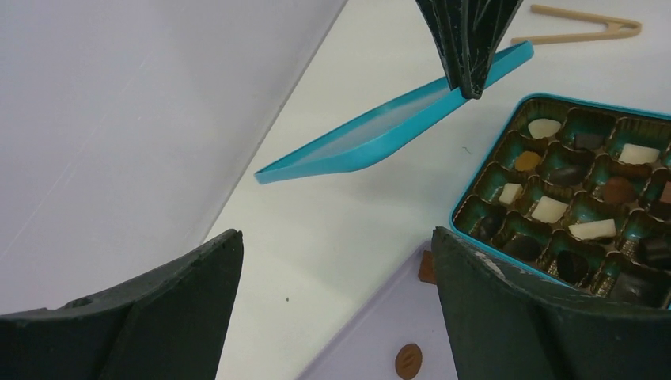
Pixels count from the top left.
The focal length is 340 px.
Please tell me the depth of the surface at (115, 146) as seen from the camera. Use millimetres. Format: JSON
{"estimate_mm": 516}

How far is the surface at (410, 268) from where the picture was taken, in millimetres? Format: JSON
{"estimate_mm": 412}

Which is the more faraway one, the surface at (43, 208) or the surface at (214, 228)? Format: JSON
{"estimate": "surface at (214, 228)"}

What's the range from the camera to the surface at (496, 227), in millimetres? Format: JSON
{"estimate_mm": 363}

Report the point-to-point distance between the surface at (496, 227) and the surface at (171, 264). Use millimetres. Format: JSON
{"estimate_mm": 340}

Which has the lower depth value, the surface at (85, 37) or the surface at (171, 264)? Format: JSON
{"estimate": "surface at (171, 264)"}

